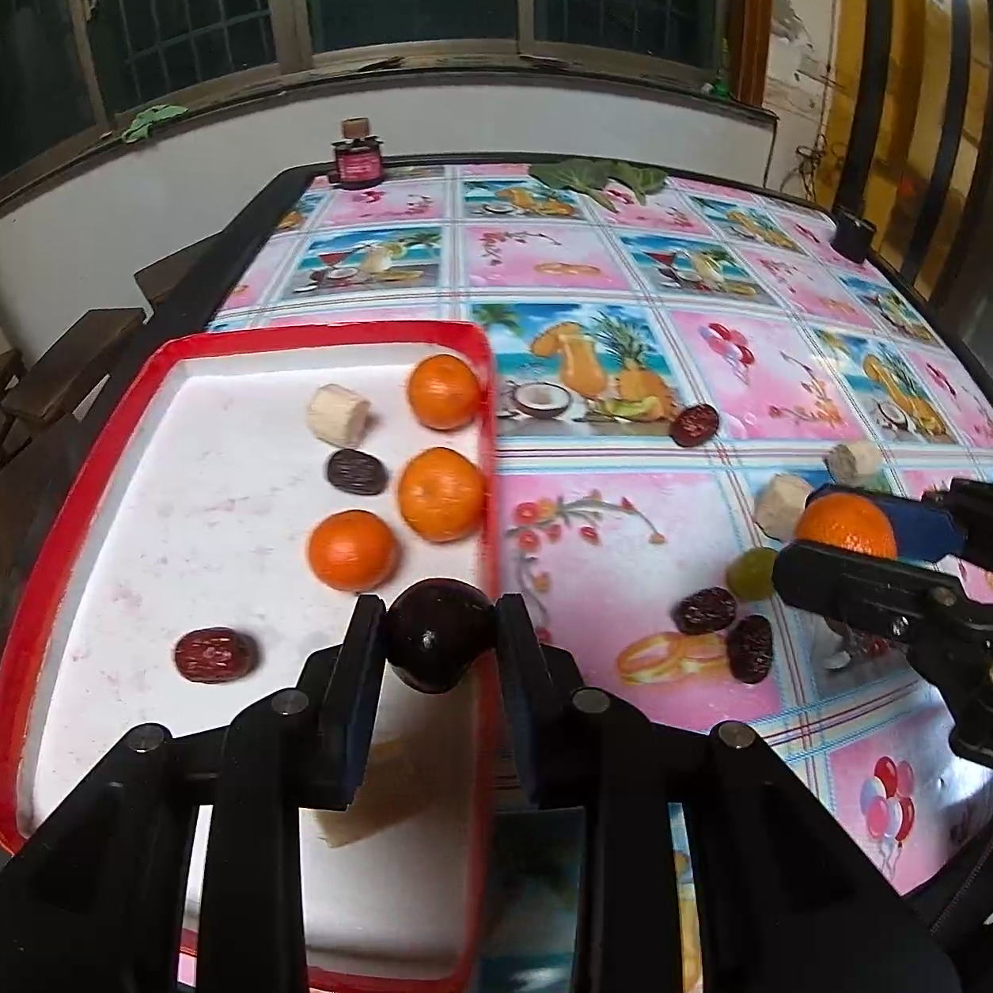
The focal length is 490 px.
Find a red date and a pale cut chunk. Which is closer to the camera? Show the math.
Red date: at (217, 655), depth ≈ 15.6 cm
Pale cut chunk: at (337, 414), depth ≈ 21.9 cm
Comparison: 15.6 < 21.9
Closer: red date
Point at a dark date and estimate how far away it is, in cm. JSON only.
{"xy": [355, 471], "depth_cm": 20.8}
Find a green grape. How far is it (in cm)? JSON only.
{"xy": [749, 574], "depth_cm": 17.0}
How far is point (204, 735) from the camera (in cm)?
7.1
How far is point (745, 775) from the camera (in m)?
0.055
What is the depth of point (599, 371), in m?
0.273
